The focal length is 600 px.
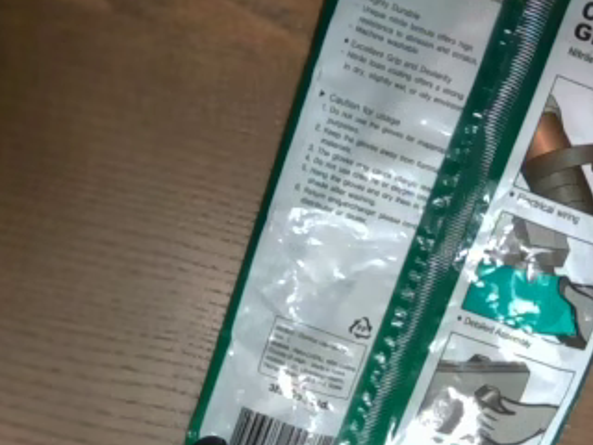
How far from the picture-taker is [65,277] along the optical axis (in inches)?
9.36

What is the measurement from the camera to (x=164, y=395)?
0.797 feet

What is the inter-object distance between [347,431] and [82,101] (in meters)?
0.149

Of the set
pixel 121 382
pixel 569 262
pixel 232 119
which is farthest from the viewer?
pixel 121 382

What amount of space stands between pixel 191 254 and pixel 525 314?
12.3cm

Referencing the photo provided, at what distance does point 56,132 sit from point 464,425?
0.179 meters

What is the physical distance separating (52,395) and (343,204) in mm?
137

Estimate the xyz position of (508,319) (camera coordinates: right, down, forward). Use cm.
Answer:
(7.6, 3.5, 20.5)

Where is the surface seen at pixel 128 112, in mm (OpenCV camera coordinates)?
(-56, -37, 224)

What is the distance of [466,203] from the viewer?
7.89 inches

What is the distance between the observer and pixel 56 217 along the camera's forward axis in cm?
23.4

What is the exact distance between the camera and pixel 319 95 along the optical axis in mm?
205

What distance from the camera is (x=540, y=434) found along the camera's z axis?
0.700 feet

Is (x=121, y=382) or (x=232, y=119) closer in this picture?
(x=232, y=119)

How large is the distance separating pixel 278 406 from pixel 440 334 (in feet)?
0.213

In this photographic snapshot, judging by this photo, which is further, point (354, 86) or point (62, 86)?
point (62, 86)

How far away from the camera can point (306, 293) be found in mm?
216

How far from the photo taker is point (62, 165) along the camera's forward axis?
0.230 meters

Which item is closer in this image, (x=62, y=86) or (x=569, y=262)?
(x=569, y=262)

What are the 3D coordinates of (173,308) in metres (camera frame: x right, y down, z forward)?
(-0.045, 0.032, 0.236)

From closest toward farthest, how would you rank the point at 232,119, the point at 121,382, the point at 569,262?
the point at 569,262 < the point at 232,119 < the point at 121,382

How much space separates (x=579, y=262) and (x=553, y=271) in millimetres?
10

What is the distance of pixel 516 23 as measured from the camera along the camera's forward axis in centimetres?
18.8
